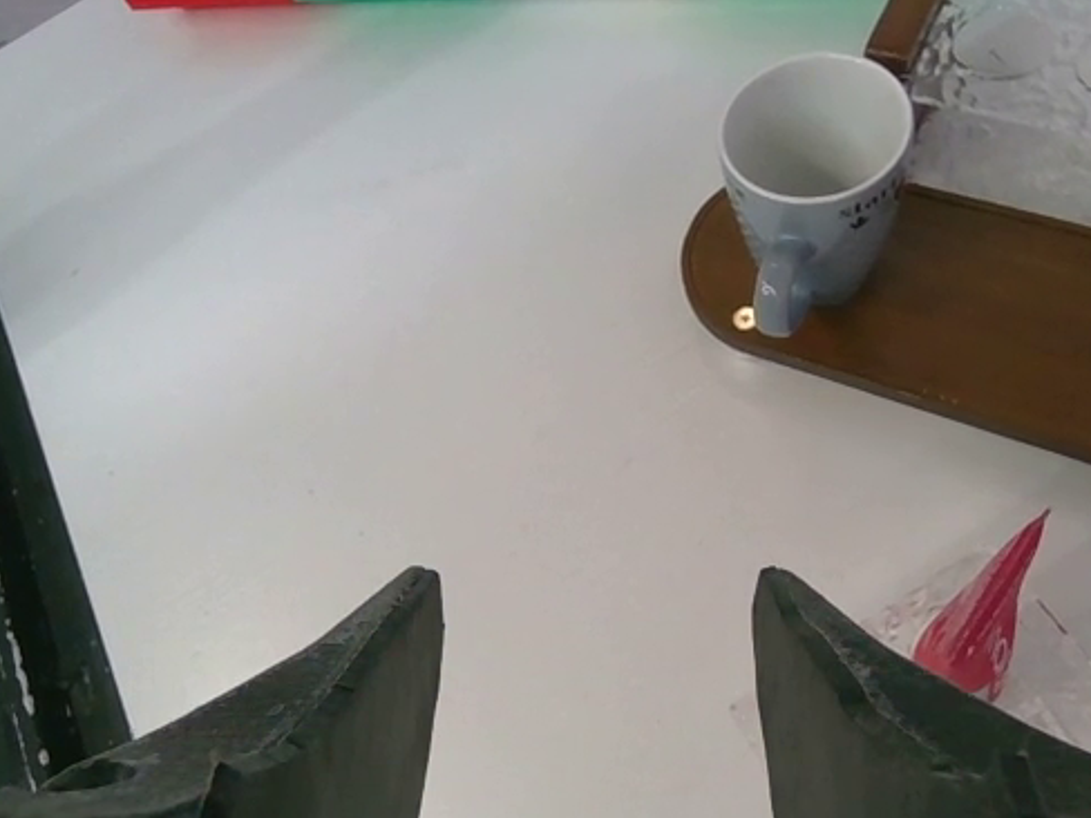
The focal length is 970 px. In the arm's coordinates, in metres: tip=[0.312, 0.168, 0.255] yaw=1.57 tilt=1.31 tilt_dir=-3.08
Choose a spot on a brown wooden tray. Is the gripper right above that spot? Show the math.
Brown wooden tray: pixel (1038, 327)
Where the gripper would land: (755, 770)
Offset right in the picture ~ 0.128 m
Offset up in the picture ~ 0.168 m
Picture right, in the arm's axes = (cos(yaw), sin(yaw)) = (cos(1.57), sin(1.57)) = (0.001, 1.000)
Picture up, in the arm's axes = (-sin(yaw), cos(yaw)) = (-1.000, 0.001)
Move = offset right * picture right + offset up * picture up = 0.128 * (0.001, 1.000) + 0.168 * (-1.000, 0.001) = (-0.168, 0.128) m
Target = tip + move = (0.312, 0.168) + (-0.168, 0.128) = (0.144, 0.296) m
Distance to move = sqrt((-0.168)**2 + 0.128**2) = 0.211 m
Lined up (within 0.02 m)? 0.211 >= 0.02, so no
